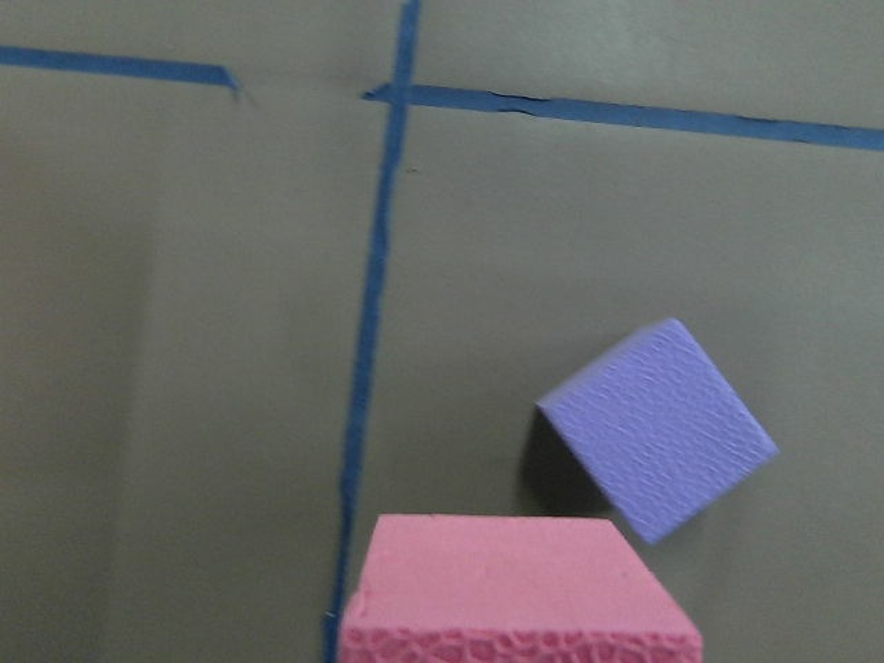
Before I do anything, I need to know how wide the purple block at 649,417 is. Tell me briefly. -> That'd be about 6.1 cm.
